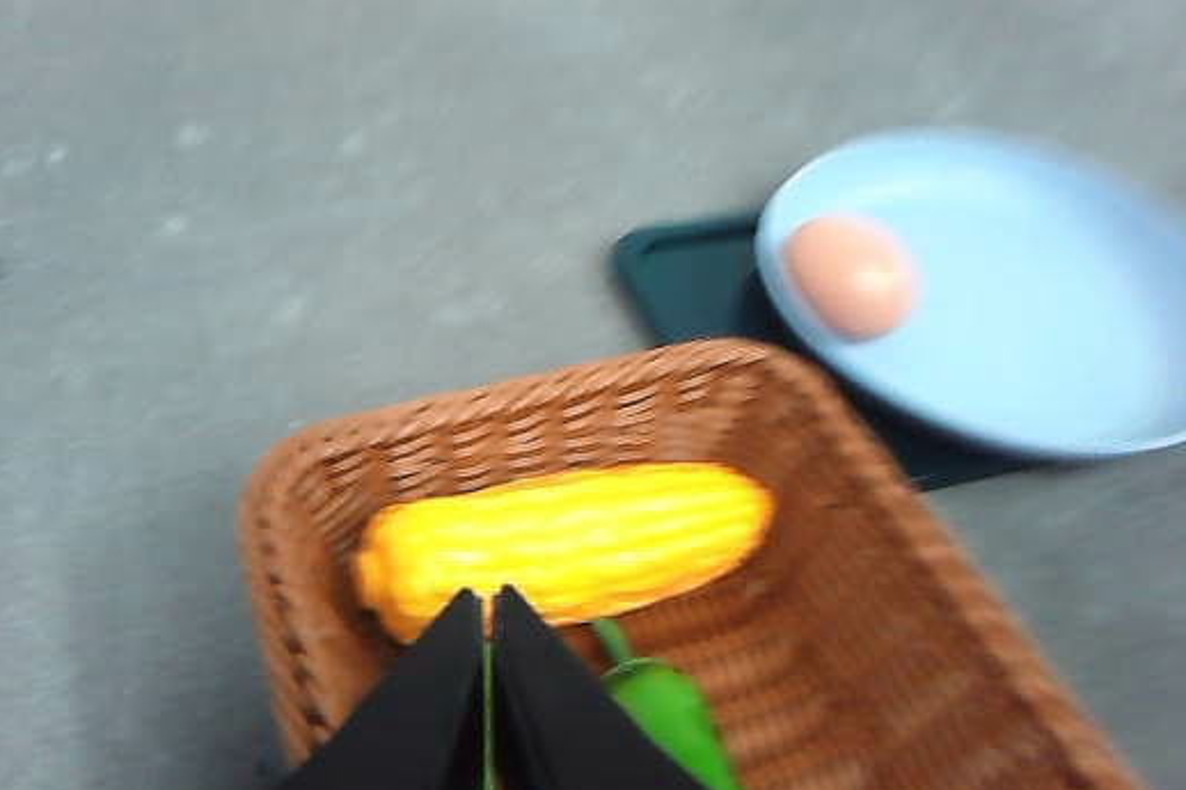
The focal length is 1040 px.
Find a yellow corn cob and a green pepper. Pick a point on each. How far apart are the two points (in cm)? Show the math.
Yellow corn cob: pixel (596, 541), depth ≈ 31.6 cm
Green pepper: pixel (651, 690), depth ≈ 29.5 cm
Offset in the image plane ≈ 4.1 cm
Depth offset = 31.6 − 29.5 = 2.1 cm
Straight-line distance = √(offset in the image plane² + depth offset²) = √(4.1² + 2.1²) = 4.6 cm
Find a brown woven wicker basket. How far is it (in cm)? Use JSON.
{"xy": [912, 747], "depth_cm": 30.7}
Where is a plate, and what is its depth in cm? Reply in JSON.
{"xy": [1049, 342], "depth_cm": 47.0}
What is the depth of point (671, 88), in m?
0.613
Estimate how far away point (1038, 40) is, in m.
0.681
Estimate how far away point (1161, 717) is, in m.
0.350
